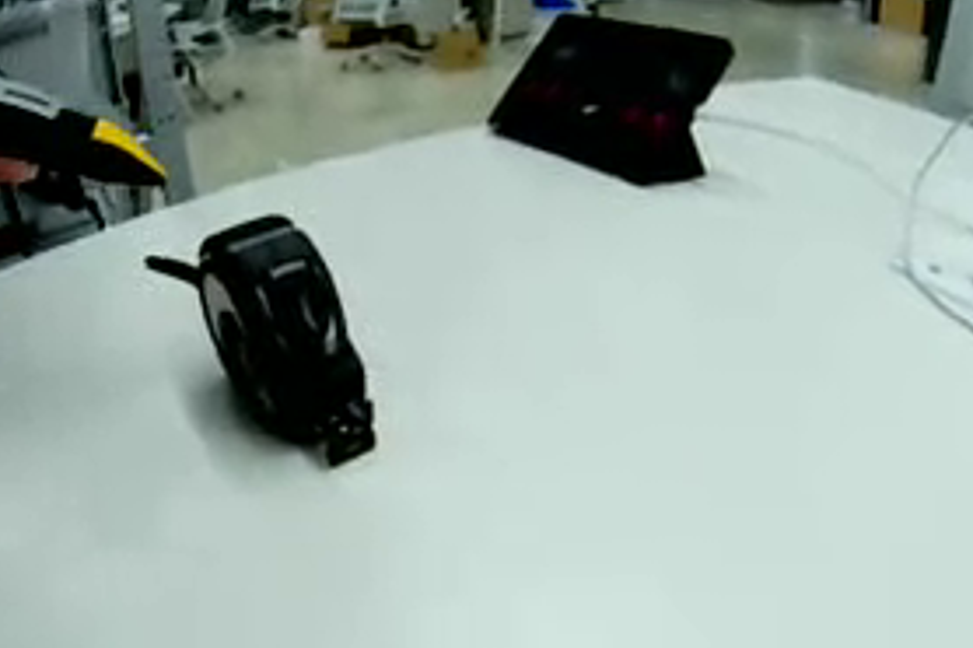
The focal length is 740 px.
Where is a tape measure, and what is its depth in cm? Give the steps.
Position in the image: (288, 324)
Opposite edges: (218, 236), (364, 454)
Apparent span = sqrt((364 - 218)^2 + (454 - 236)^2) = 262 px
Real span ≈ 11.2 cm
Distance from the camera = focal length * real span / apparent span = 740 * 11.2 / 262 = 31.6 cm
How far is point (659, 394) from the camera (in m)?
0.331
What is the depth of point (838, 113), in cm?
76.4
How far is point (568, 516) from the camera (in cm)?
27.2
